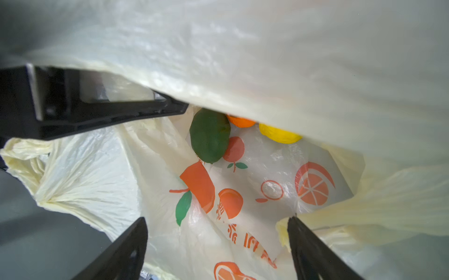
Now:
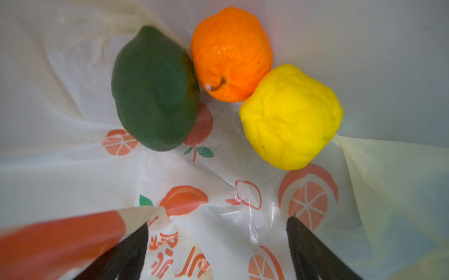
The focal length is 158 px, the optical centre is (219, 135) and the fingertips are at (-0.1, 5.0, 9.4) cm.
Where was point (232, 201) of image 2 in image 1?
[261, 199]
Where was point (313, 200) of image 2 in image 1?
[316, 185]
